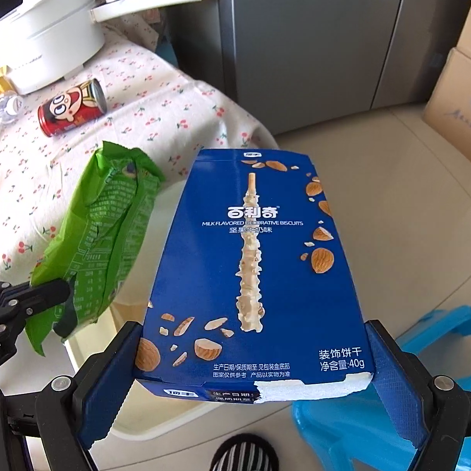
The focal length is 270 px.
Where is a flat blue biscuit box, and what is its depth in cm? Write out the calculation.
Pixel: (253, 259)
Endpoints: (156, 275), (350, 275)
Apparent span = 350 − 156 = 194 px
Actual span ≈ 9.2 cm
Distance from the camera = focal length × actual span ÷ apparent span = 270 × 9.2 ÷ 194 = 12.8 cm
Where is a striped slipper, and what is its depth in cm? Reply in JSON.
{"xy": [242, 461], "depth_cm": 31.8}
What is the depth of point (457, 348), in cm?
38.8
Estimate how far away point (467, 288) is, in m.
0.470
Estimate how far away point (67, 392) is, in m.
0.061
